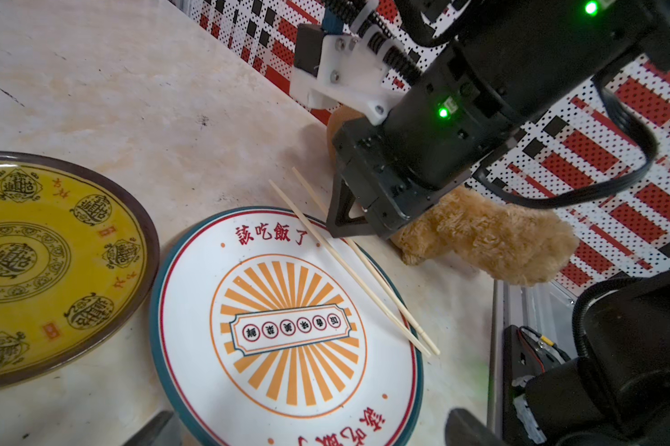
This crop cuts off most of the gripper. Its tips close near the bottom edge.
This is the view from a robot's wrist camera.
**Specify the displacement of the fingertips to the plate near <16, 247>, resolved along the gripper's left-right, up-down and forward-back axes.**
left 176 millimeters, up 10 millimeters, forward 101 millimeters

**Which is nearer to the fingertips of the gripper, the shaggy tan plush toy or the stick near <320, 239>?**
the stick

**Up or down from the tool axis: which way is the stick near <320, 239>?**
down

